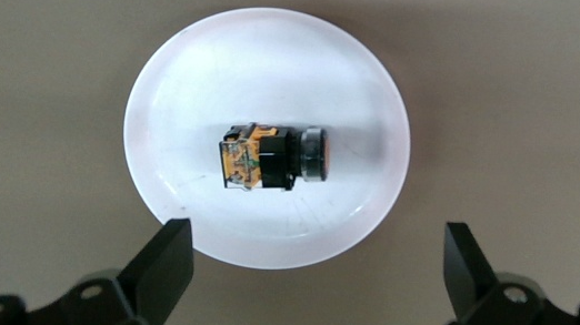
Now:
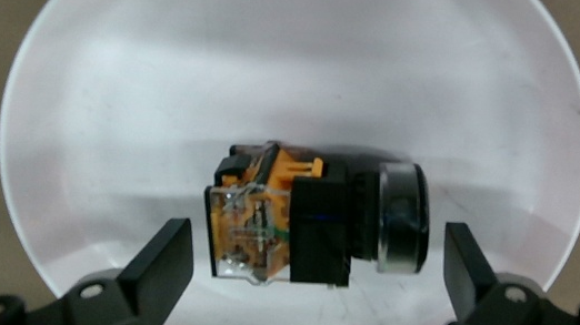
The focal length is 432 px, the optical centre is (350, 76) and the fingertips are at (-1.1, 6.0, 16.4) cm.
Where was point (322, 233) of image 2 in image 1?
[275, 162]
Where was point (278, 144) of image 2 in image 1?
[255, 124]
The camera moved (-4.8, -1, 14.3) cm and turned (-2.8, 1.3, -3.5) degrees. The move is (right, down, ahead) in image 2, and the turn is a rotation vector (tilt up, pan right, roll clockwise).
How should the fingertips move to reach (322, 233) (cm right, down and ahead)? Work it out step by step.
Same point in image 1: (275, 162)
Lens distortion: small
Without the rotation = (275, 162) rotated by (2.8, -1.3, 3.5) degrees = (261, 136)
Shift in y = 136 - 233 = -97 px
Pixels from centre = 136 - 76 = 60 px
Depth = (focal length · move down - pixels from centre · move ahead) / shift = (432 · (-1) - 60 · 14.3) / (-97) = (-432 - 858) / (-97) = -1290 / (-97) = 13.3 cm
Right of the camera = (x - centre x) · depth / focal length = (322 - 350) · 13.3 / 432 = -0.9 cm
Down from the camera = (y - centre y) · depth / focal length = (233 - 76) · 13.3 / 432 = 4.8 cm
Offset = (right, down, depth) - fingertips = (-0.9, 4.8, 13.3) - (-1.1, 6.0, 16.4) = (0.2, -1.2, -3.1) cm
Between the fingers? maybe
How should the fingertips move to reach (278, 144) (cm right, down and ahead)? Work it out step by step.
Same point in image 1: (255, 124)
Lens distortion: small
Without the rotation = (255, 124) rotated by (2.8, -1.3, 3.5) degrees = (243, 97)
Shift in y = 97 - 144 = -47 px
Pixels from centre = 97 - 76 = 21 px
Depth = (focal length · move down - pixels from centre · move ahead) / shift = (432 · (-1) - 21 · 14.3) / (-47) = (-432 - 300.3) / (-47) = -732.3 / (-47) = 15.6 cm
Right of the camera = (x - centre x) · depth / focal length = (278 - 350) · 15.6 / 432 = -2.6 cm
Down from the camera = (y - centre y) · depth / focal length = (144 - 76) · 15.6 / 432 = 2.5 cm
Offset = (right, down, depth) - fingertips = (-2.6, 2.5, 15.6) - (-1.1, 6.0, 16.4) = (-1.5, -3.5, -0.8) cm
Between the fingers? no
